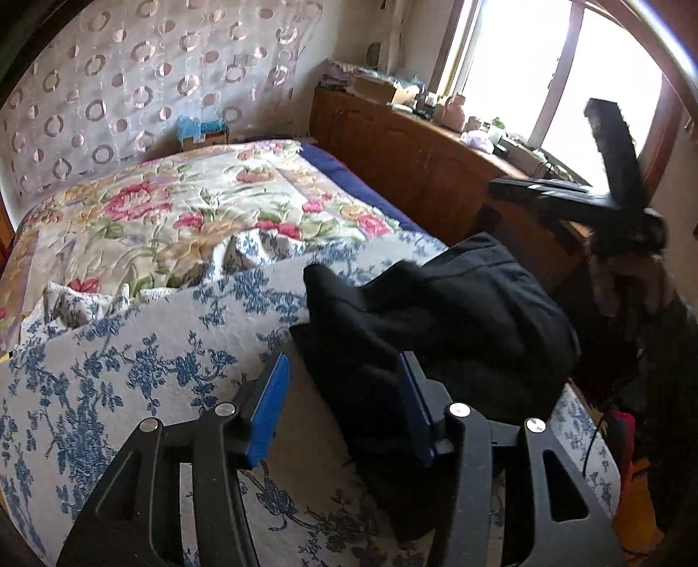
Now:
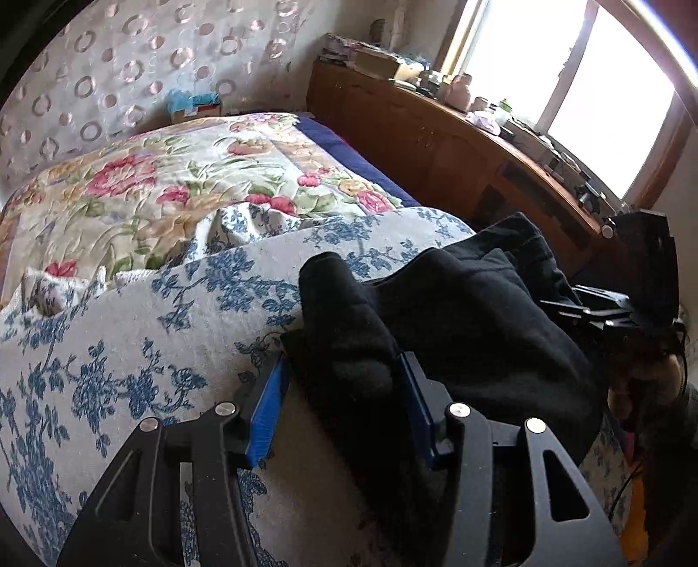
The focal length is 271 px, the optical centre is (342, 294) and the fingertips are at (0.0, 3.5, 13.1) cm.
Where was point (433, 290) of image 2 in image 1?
[406, 294]
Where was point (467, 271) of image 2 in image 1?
[429, 277]
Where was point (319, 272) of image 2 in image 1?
[310, 281]
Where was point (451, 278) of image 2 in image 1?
[418, 283]
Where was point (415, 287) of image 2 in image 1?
[391, 292]
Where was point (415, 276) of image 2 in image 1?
[389, 283]
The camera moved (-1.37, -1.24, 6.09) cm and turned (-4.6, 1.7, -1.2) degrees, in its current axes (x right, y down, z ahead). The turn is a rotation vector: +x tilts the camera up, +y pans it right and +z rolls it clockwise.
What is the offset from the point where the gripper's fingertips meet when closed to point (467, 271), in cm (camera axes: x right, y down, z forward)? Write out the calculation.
Match in image 1: (429, 277)
Lens distortion: too large to triangulate
Estimated depth ≈ 14.7 cm
Right of the camera ≈ 7.4 cm
Down from the camera ≈ -1.4 cm
Offset = (right, down, depth) − fingertips = (7.4, -1.4, 14.7) − (0.0, 3.5, 13.1) = (7.4, -4.9, 1.6) cm
Between the fingers? no
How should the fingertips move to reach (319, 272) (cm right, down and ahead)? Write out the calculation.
Match in image 1: (310, 281)
Lens distortion: too large to triangulate
Estimated depth ≈ 13.0 cm
Right of the camera = (x − centre x) × depth ÷ focal length = (319 − 342) × 13.0 ÷ 271 = -1.1 cm
Down from the camera = (y − centre y) × depth ÷ focal length = (272 − 294) × 13.0 ÷ 271 = -1.1 cm
Offset = (right, down, depth) − fingertips = (-1.1, -1.1, 13.0) − (0.0, 3.5, 13.1) = (-1.1, -4.6, -0.1) cm
Between the fingers? no
